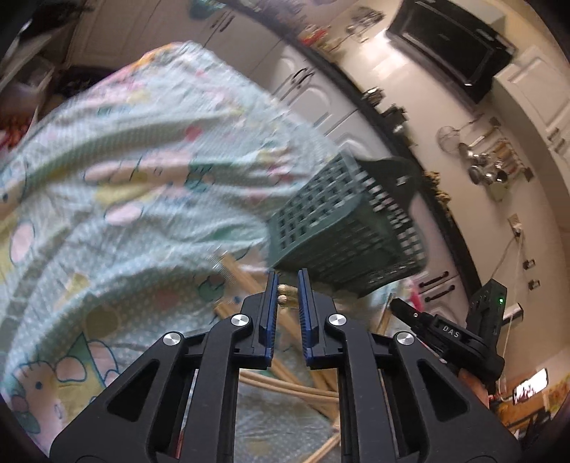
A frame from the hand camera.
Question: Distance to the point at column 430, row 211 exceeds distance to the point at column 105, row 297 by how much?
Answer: 556 millimetres

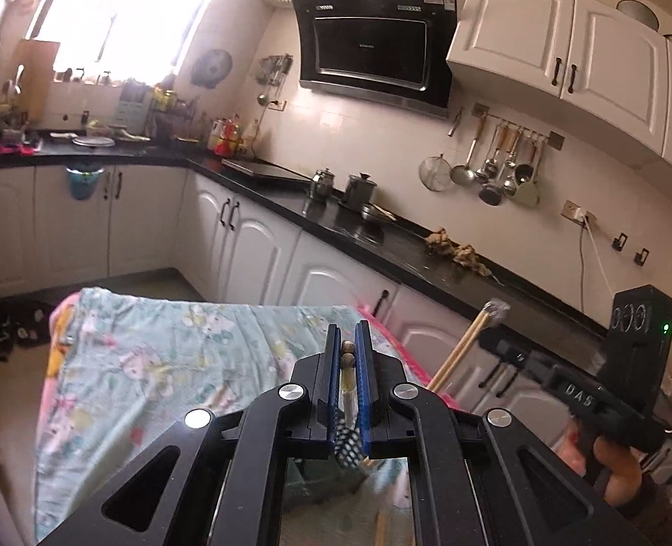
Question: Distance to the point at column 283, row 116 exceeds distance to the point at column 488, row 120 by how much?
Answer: 597 millimetres

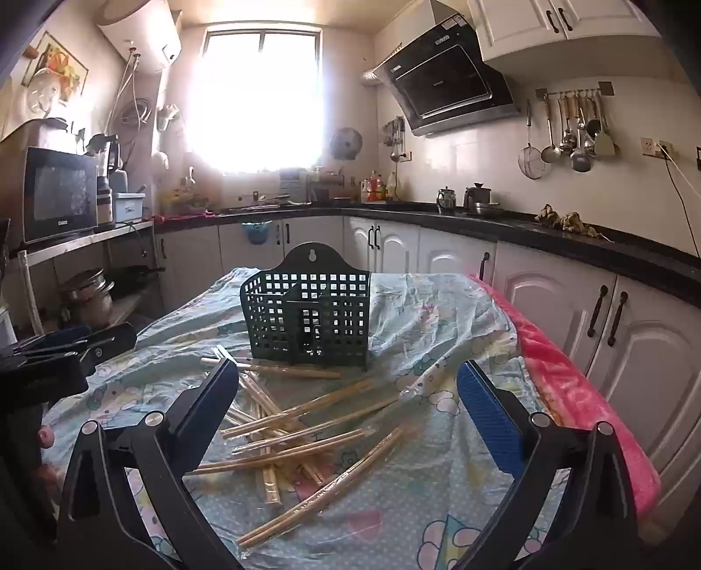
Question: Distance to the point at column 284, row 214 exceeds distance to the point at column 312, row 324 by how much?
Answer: 1253 millimetres

